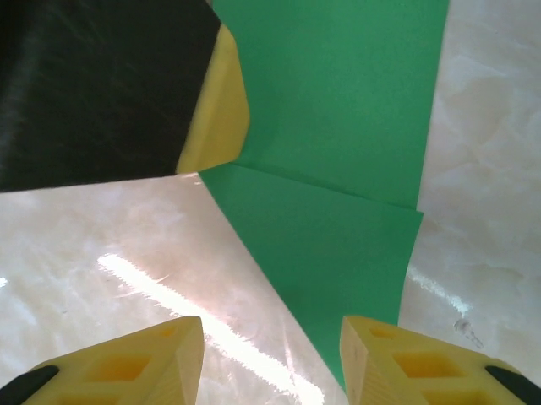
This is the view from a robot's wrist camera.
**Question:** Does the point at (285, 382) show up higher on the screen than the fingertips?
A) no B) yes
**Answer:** A) no

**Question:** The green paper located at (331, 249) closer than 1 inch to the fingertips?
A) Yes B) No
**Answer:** B) No

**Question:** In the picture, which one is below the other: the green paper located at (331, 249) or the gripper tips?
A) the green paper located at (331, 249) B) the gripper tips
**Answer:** B) the gripper tips

